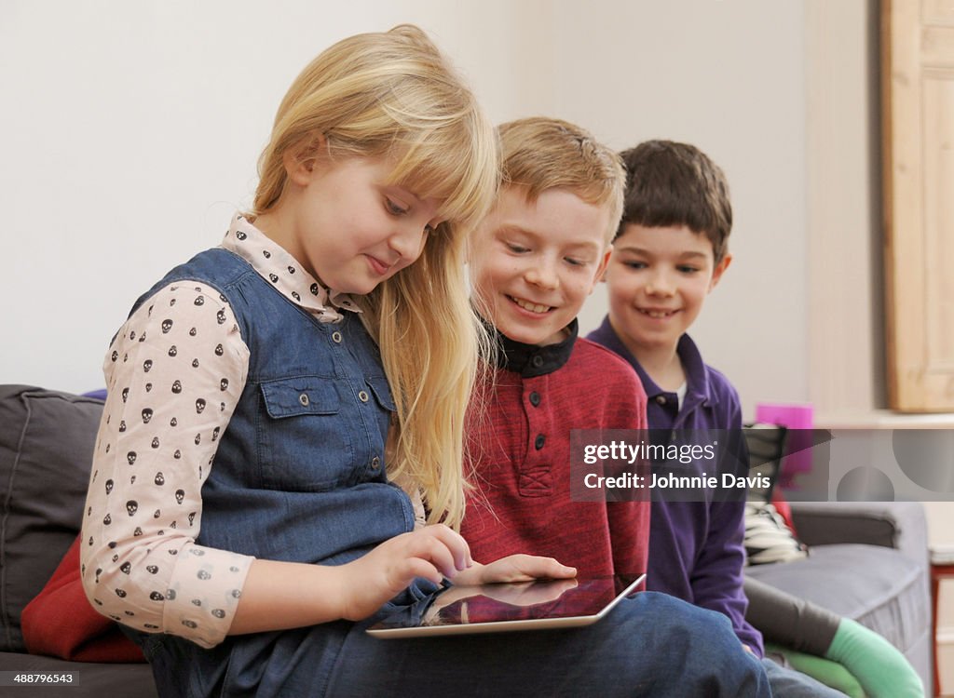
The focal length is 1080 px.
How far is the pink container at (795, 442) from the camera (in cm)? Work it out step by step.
Opposite edges: (784, 404), (784, 487)
Actual size ≈ 28.0 cm
Size in the image = 487 − 404 = 83 px
Distance from the camera = focal length × actual size / size in the image = 1080 × 28.0 / 83 = 364.3 cm
